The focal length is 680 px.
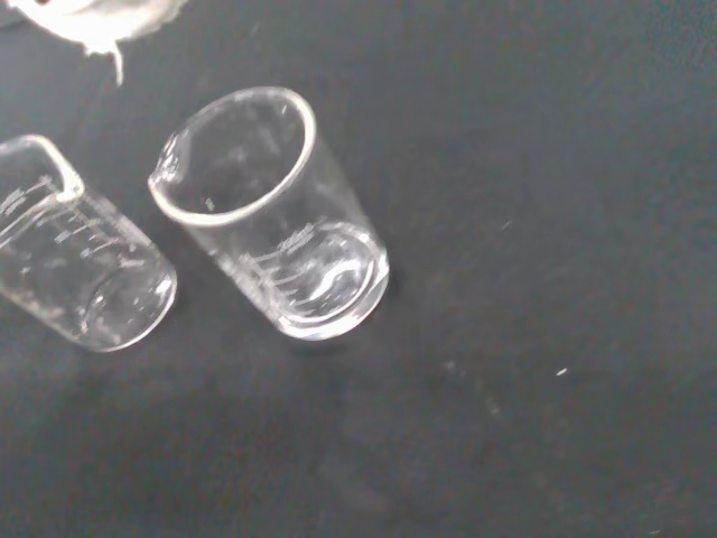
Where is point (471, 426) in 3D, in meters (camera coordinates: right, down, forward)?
(0.043, 0.062, 0.269)

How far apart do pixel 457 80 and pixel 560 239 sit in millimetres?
129

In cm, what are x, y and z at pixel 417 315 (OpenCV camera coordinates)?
(2.5, 2.0, 30.7)

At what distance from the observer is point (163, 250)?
388 mm

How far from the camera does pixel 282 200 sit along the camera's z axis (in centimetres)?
24.3

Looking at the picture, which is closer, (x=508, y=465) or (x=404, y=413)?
(x=508, y=465)

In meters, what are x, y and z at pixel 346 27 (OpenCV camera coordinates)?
(-0.010, -0.159, 0.450)

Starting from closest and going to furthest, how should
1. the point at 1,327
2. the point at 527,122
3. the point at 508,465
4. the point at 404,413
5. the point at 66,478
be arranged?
the point at 508,465
the point at 404,413
the point at 66,478
the point at 527,122
the point at 1,327

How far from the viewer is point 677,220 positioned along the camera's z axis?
0.29 m

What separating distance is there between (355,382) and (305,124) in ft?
0.37

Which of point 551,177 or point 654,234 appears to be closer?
point 654,234

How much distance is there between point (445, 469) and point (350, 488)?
39 mm

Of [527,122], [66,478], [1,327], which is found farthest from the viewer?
[1,327]

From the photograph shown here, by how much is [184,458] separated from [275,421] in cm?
4.4

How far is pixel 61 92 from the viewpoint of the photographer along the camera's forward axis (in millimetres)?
524

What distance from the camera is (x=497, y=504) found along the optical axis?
25.0cm

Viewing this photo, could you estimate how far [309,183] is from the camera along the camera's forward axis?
250 millimetres

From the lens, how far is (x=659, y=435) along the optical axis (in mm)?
245

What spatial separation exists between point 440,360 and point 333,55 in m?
0.23

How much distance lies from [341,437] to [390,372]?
34 mm

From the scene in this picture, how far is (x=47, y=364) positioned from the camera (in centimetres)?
36.7

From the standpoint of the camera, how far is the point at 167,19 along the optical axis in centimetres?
53.2
